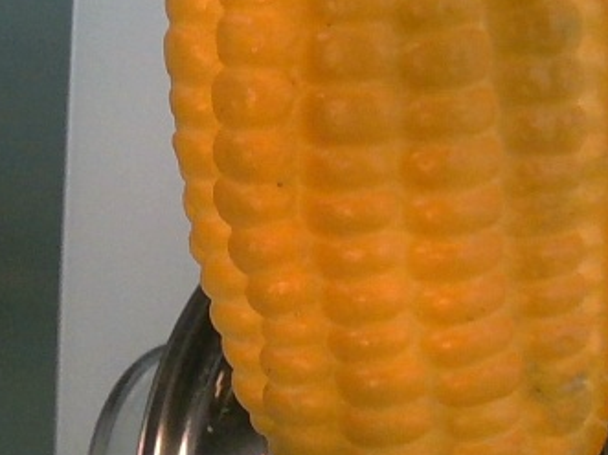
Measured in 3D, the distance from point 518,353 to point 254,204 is 0.028 metres.
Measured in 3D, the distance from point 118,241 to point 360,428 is 0.532 metres.
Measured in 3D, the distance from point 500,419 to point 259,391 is 0.023 metres.
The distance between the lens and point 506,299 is 0.065 metres.
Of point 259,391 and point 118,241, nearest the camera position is point 259,391.
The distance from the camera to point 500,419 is 0.065 metres.
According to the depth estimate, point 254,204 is 0.068 metres from the camera.
